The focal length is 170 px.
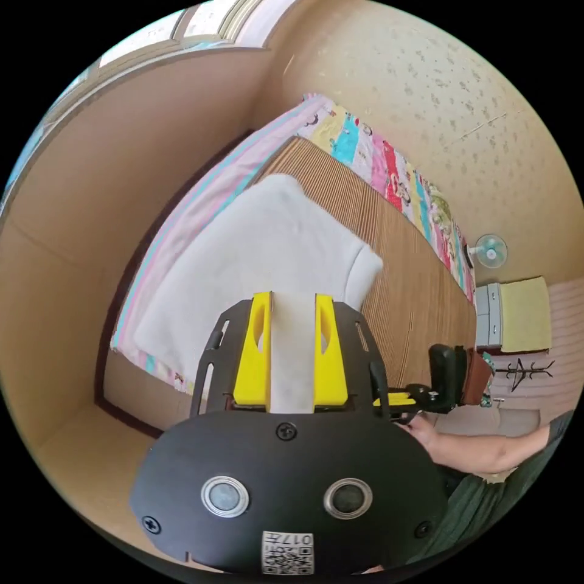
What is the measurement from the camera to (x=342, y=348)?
0.271ft

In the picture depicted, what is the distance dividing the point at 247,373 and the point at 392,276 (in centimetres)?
52.0

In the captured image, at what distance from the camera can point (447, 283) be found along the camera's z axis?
2.257 ft

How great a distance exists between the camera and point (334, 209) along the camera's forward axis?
41.1 cm

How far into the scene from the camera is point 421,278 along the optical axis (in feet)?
1.82

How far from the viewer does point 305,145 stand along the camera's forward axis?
16.35 inches

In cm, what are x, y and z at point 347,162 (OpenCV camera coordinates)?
(18.9, -48.9, 48.4)

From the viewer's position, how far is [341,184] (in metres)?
0.44

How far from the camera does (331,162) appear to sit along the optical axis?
449 mm

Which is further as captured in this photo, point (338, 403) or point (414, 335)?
point (414, 335)

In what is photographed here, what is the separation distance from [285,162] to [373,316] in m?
0.47

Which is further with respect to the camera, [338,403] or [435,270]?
[435,270]

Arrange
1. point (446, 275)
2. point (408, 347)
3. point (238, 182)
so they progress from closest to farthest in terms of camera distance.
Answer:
1. point (238, 182)
2. point (408, 347)
3. point (446, 275)

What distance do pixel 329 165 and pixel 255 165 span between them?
9.99 inches

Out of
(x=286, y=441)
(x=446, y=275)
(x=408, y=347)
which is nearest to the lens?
(x=286, y=441)

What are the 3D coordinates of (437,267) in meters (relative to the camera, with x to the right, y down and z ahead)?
(0.689, -0.148, 0.648)

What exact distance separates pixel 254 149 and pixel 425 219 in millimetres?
864

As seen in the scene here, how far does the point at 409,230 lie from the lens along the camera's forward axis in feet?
1.87

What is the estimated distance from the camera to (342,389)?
65 mm

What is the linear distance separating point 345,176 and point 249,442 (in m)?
0.64

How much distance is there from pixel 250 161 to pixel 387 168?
688 millimetres

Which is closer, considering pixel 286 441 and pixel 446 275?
pixel 286 441

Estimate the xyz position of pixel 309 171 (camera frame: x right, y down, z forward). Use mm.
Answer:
(40, -357, 401)
